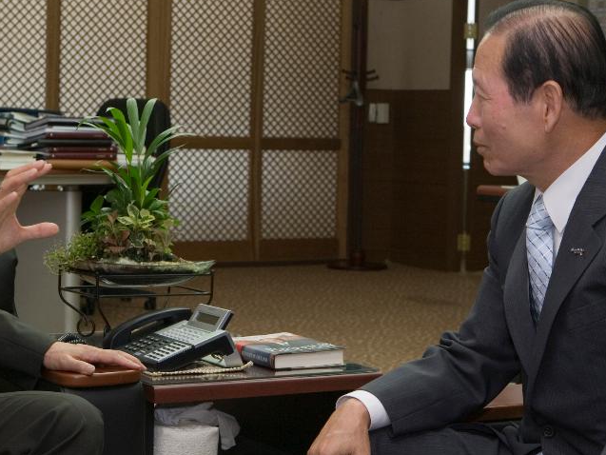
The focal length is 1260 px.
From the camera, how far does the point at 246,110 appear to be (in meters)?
9.18

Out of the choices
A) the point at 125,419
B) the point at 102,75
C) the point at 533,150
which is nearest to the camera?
the point at 533,150

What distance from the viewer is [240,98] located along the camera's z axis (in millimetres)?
9141

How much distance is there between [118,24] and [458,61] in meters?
2.44

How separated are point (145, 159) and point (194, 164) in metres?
5.60

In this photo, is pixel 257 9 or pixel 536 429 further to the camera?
pixel 257 9

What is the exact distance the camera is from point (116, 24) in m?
8.63

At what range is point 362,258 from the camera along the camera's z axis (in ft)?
30.9

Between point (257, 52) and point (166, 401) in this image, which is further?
point (257, 52)

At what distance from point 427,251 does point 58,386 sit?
22.8ft

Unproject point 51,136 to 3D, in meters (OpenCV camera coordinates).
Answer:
(-1.07, -0.39, 5.31)

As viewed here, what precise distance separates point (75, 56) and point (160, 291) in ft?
17.3

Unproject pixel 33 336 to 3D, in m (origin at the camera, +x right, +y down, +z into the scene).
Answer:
(-0.58, 0.24, 2.70)

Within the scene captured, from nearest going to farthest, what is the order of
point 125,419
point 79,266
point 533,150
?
point 533,150
point 125,419
point 79,266

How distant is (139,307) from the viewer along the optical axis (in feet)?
25.1

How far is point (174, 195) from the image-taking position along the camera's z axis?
890 centimetres

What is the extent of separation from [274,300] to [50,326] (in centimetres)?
252

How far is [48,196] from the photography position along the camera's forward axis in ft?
18.0

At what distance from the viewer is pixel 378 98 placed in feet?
31.8

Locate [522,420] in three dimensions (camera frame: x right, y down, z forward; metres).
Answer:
(0.41, 0.36, 2.38)

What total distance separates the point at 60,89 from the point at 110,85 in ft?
1.19

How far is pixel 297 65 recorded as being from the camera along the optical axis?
9.33 m

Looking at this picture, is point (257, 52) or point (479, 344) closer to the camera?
point (479, 344)
